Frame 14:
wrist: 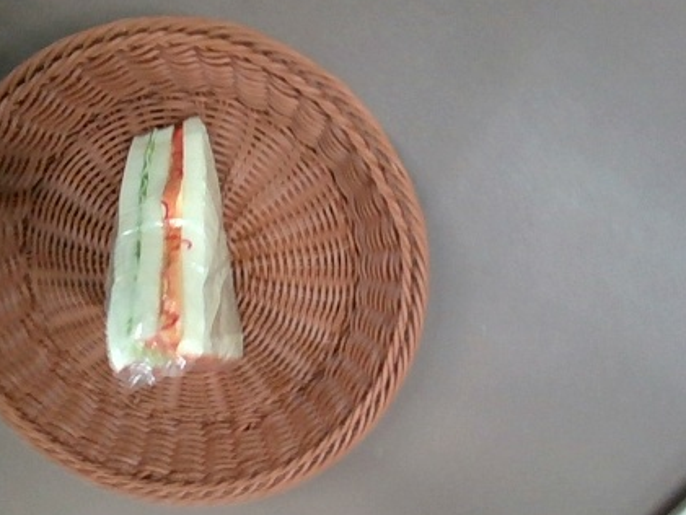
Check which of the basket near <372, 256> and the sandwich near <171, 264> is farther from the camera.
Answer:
basket
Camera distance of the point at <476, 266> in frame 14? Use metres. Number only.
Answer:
0.421
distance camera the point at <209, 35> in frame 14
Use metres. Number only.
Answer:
0.331
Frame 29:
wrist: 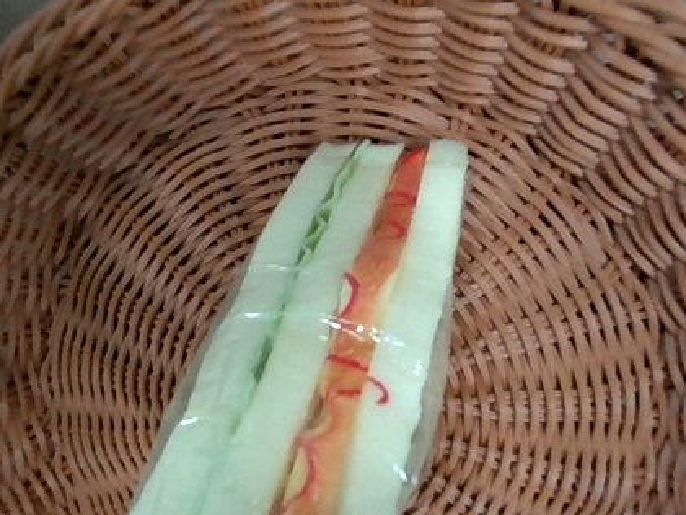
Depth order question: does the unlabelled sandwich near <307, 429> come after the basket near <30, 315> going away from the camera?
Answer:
no
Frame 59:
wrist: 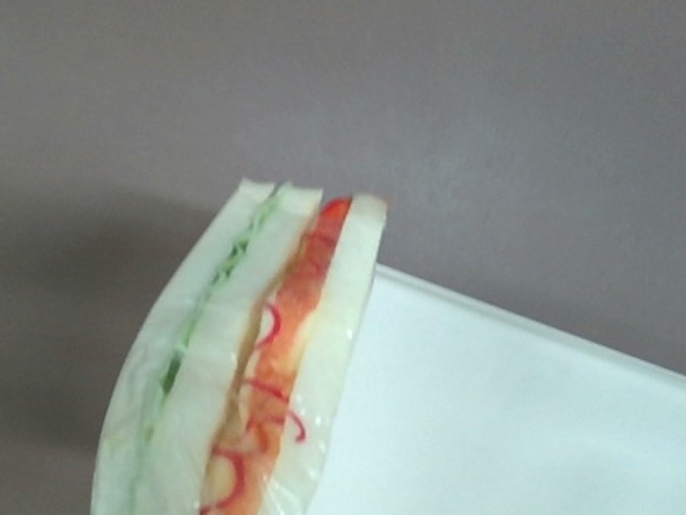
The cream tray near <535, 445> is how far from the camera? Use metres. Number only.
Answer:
0.404
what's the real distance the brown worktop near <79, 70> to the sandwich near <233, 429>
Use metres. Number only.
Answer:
0.285
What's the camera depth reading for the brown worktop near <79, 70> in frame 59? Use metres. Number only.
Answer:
0.342
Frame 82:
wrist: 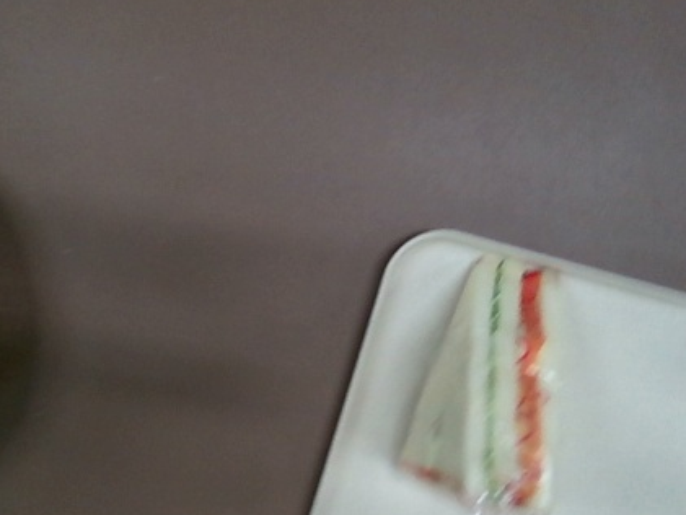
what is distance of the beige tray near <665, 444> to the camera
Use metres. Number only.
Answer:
0.391
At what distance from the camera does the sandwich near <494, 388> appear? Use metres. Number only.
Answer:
0.311
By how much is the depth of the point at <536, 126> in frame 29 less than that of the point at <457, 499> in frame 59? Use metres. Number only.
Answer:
0.199
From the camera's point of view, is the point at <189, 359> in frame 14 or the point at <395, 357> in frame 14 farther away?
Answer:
point at <395, 357> in frame 14
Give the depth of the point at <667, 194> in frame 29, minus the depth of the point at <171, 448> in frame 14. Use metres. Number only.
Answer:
-0.227
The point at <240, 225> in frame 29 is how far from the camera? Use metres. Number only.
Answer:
0.217
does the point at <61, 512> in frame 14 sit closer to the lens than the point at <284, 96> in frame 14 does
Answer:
no
